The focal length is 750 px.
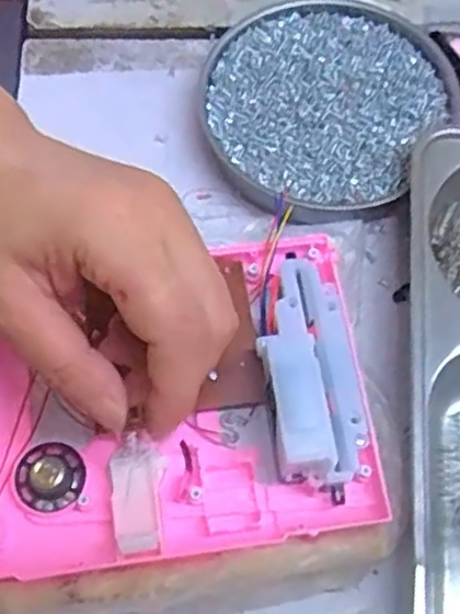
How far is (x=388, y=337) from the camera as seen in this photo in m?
0.369

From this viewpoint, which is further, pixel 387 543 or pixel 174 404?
pixel 387 543

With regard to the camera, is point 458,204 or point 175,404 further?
point 458,204

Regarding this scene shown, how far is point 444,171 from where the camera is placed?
37.7 cm

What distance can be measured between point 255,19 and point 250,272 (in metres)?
0.166

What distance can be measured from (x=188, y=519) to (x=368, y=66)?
269mm

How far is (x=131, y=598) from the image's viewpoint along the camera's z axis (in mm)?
279

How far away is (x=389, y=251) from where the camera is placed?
39.9 centimetres

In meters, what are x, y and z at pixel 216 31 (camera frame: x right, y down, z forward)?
(-0.008, -0.161, 0.446)

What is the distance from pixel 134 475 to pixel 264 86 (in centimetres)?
23.1

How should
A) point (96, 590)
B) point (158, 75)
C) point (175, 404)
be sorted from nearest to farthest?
point (175, 404), point (96, 590), point (158, 75)

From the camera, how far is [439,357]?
326mm

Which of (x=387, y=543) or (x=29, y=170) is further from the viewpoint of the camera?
(x=387, y=543)

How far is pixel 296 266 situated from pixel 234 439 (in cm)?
7.9

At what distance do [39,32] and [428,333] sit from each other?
288mm

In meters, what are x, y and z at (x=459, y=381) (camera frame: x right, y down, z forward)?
(0.106, 0.034, 0.343)

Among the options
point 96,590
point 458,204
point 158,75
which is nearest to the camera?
point 96,590

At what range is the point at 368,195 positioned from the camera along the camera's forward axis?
0.388 m

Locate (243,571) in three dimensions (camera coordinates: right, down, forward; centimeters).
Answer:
(0.5, 10.3, 28.4)

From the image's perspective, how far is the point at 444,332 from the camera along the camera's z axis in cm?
33.2

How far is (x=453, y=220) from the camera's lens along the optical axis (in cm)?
38.3

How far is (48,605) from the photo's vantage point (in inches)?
10.97

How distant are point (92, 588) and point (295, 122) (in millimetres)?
262
